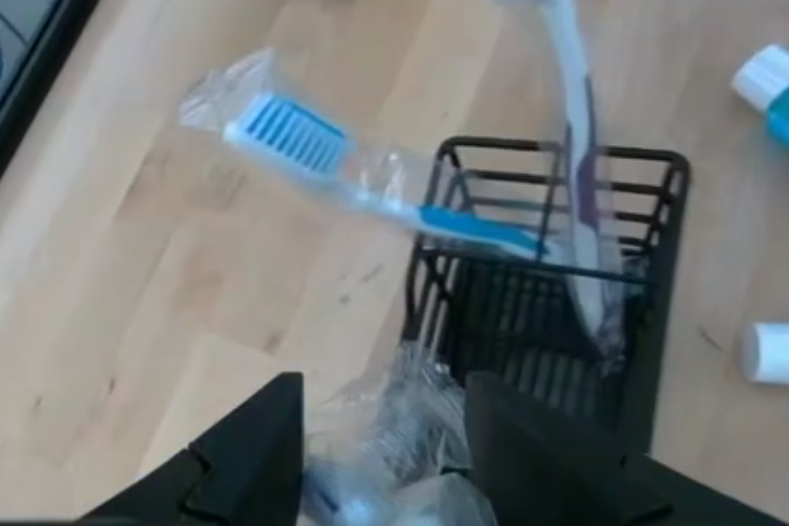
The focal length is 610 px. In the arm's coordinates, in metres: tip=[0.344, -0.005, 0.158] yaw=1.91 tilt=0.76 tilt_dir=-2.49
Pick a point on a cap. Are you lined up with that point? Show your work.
Cap: at (775, 68)
Where the gripper would land if lowered vertically: (462, 463)
Offset right in the picture ≈ 0.143 m
Offset up in the picture ≈ 0.151 m
Picture right, in the arm's axes = (cos(yaw), sin(yaw)) = (cos(1.91), sin(1.91)) = (-0.333, 0.943)
Picture up, in the arm's axes = (-sin(yaw), cos(yaw)) = (-0.943, -0.333)
Move = offset right * picture right + offset up * picture up = 0.143 * (-0.333, 0.943) + 0.151 * (-0.943, -0.333) = (-0.190, 0.085) m
Target = tip + move = (0.344, -0.005) + (-0.190, 0.085) = (0.154, 0.080) m
Length of the move = sqrt((-0.190)^2 + 0.085^2) = 0.208 m
Lined up (within 0.02 m)? 0.208 >= 0.02, so no
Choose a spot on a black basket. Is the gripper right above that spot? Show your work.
Black basket: at (493, 318)
Where the gripper would land if lowered vertically: (462, 463)
Offset right in the picture ≈ 0.019 m
Offset up in the picture ≈ 0.062 m
Picture right, in the arm's axes = (cos(yaw), sin(yaw)) = (cos(1.91), sin(1.91)) = (-0.333, 0.943)
Picture up, in the arm's axes = (-sin(yaw), cos(yaw)) = (-0.943, -0.333)
Move = offset right * picture right + offset up * picture up = 0.019 * (-0.333, 0.943) + 0.062 * (-0.943, -0.333) = (-0.065, -0.003) m
Target = tip + move = (0.344, -0.005) + (-0.065, -0.003) = (0.279, -0.008) m
Length of the move = sqrt((-0.065)^2 + (-0.003)^2) = 0.065 m
Lined up (within 0.02 m)? 0.065 >= 0.02, so no
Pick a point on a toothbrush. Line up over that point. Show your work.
Toothbrush: at (280, 133)
Where the gripper would land if lowered vertically: (462, 463)
Offset right in the picture ≈ -0.022 m
Offset up in the picture ≈ 0.062 m
Picture right, in the arm's axes = (cos(yaw), sin(yaw)) = (cos(1.91), sin(1.91)) = (-0.333, 0.943)
Picture up, in the arm's axes = (-sin(yaw), cos(yaw)) = (-0.943, -0.333)
Move = offset right * picture right + offset up * picture up = -0.022 * (-0.333, 0.943) + 0.062 * (-0.943, -0.333) = (-0.051, -0.041) m
Target = tip + move = (0.344, -0.005) + (-0.051, -0.041) = (0.293, -0.046) m
Length of the move = sqrt((-0.051)^2 + (-0.041)^2) = 0.065 m
Already lined up (within 0.02 m)? 0.065 >= 0.02, so no
